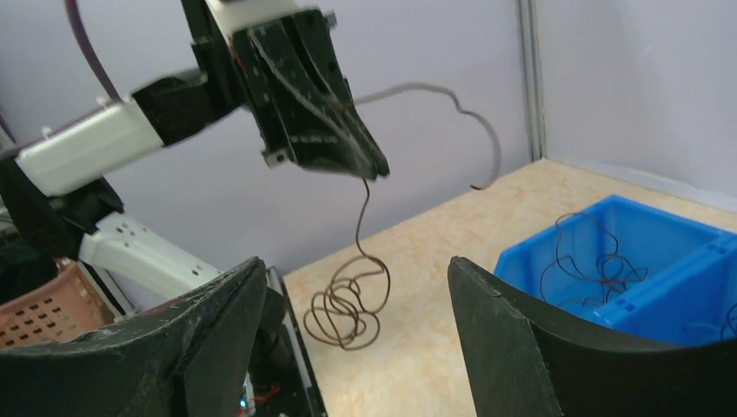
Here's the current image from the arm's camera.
1. Between pixel x=179, y=208 and pixel x=638, y=287, which is nearer the lens?
pixel x=638, y=287
2. Depth ordering question: pixel x=624, y=232 in front of pixel x=228, y=133 relative to the camera?
yes
3. Pixel x=131, y=187: less than 1 metre from camera?
yes
4. What depth does the camera see pixel x=626, y=112 at (metres)? Number only.
0.738
5. what is distance of pixel x=614, y=81 to the camera
[metres] Number only.
0.734
